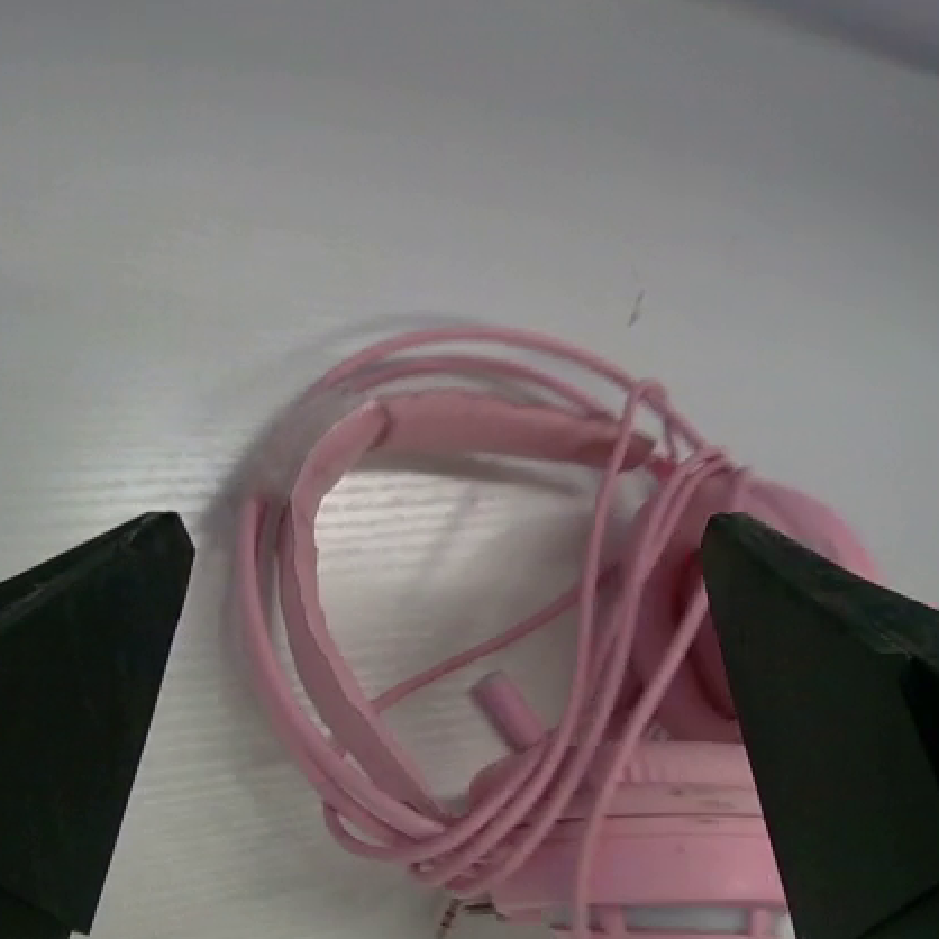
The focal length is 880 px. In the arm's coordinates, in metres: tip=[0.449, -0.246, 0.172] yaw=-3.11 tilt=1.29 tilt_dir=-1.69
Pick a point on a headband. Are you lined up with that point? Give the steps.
Headband: at (313, 603)
Going straight down, the gripper lands at: (229, 641)
Error right in the image ≈ 0.013 m
Error up in the image ≈ 0.007 m
Image right, in the arm's axes = (cos(yaw), sin(yaw)) = (cos(-3.11), sin(-3.11)) = (-1.000, -0.032)
Image up, in the arm's axes = (-sin(yaw), cos(yaw)) = (0.032, -1.000)
Move = error right × image right + error up × image up = 0.013 × (-1.000, -0.032) + 0.007 × (0.032, -1.000) = (-0.013, -0.007) m
Target = tip + move = (0.449, -0.246) + (-0.013, -0.007) = (0.436, -0.253) m
Distance to move = √((-0.013)² + (-0.007)²) = 0.015 m
Lined up (within 0.02 m)? 0.015 < 0.02, so yes
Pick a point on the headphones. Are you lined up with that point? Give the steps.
Headphones: at (672, 872)
Going straight down, the gripper lands at: (229, 641)
Error right in the image ≈ 0.091 m
Error up in the image ≈ -0.063 m
Image right, in the arm's axes = (cos(yaw), sin(yaw)) = (cos(-3.11), sin(-3.11)) = (-1.000, -0.032)
Image up, in the arm's axes = (-sin(yaw), cos(yaw)) = (0.032, -1.000)
Move = error right × image right + error up × image up = 0.091 × (-1.000, -0.032) + (-0.063) × (0.032, -1.000) = (-0.093, 0.060) m
Target = tip + move = (0.449, -0.246) + (-0.093, 0.060) = (0.356, -0.186) m
Distance to move = √((-0.093)² + 0.060²) = 0.111 m
Lined up (within 0.02 m)? 0.111 ≥ 0.02, so no
